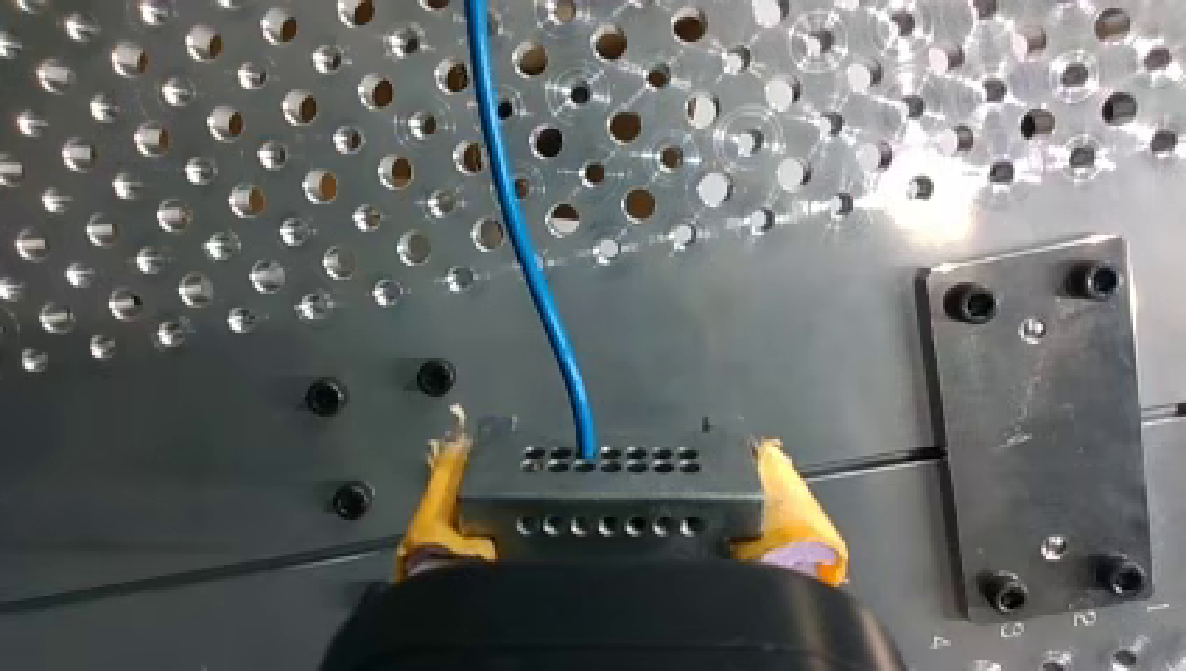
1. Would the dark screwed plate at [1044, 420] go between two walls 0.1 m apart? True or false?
True.
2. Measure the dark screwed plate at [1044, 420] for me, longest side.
The true length of the dark screwed plate at [1044, 420], not its pixel size, is 0.101 m.
